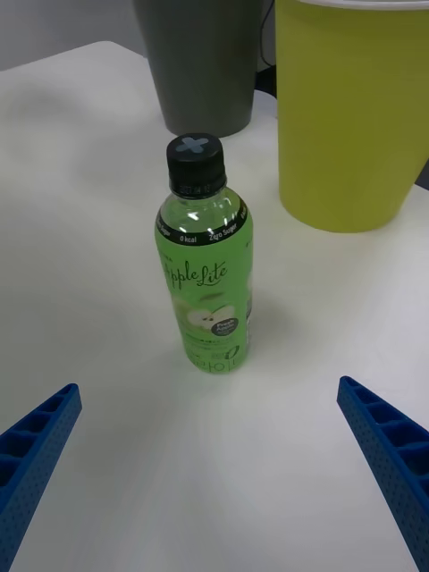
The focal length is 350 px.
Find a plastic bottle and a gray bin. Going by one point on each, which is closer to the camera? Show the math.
Plastic bottle: at (206, 268), depth ≈ 21.0 cm
Gray bin: at (206, 63), depth ≈ 48.8 cm
Comparison: 21.0 < 48.8
Answer: plastic bottle
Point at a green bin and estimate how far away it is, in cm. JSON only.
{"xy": [353, 115], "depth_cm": 31.3}
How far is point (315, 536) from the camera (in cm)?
24.0
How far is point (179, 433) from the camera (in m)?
0.29
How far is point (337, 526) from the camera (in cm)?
24.3
